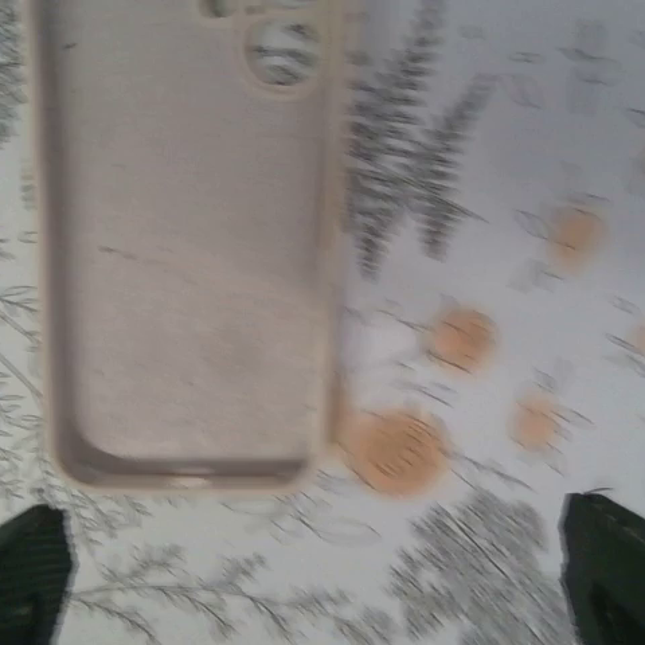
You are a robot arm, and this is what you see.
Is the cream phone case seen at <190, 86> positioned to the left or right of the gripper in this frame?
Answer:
left
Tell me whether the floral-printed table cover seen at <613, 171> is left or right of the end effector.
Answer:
right
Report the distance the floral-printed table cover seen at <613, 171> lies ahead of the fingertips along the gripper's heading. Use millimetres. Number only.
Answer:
93
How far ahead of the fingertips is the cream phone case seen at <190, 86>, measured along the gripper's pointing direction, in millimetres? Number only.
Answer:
85
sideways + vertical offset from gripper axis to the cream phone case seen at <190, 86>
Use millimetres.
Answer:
left by 34 and up by 64
